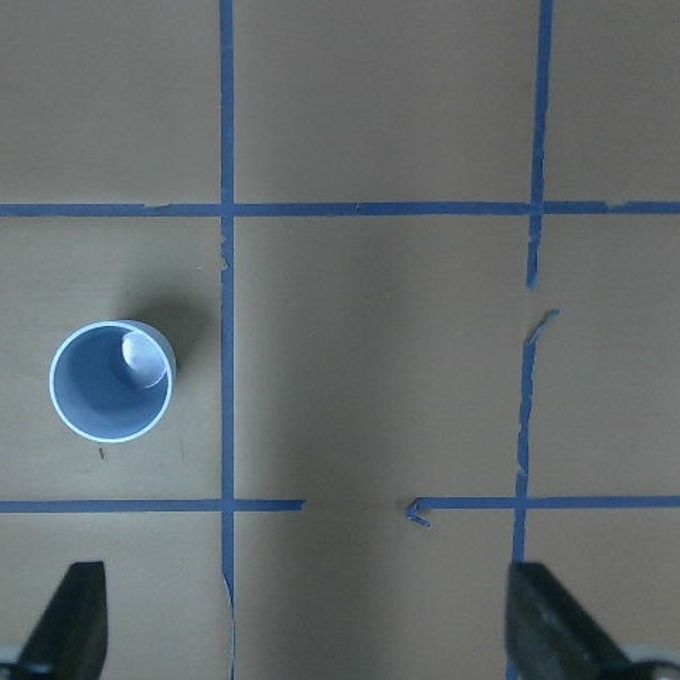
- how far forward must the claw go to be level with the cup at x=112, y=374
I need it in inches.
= 14
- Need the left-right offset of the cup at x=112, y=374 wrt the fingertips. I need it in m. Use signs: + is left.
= 0.12
